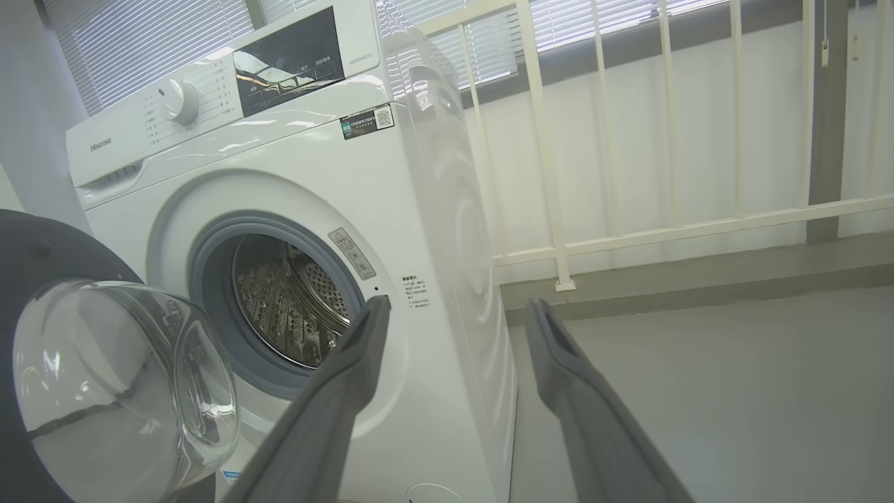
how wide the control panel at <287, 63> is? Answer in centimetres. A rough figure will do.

~8cm.

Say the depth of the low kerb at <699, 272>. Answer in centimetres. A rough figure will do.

~118cm.

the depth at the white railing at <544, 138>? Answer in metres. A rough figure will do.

~1.17m.

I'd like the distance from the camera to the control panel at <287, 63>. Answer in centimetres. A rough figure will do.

~40cm.

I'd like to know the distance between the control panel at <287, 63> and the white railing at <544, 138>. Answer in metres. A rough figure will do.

~0.95m.

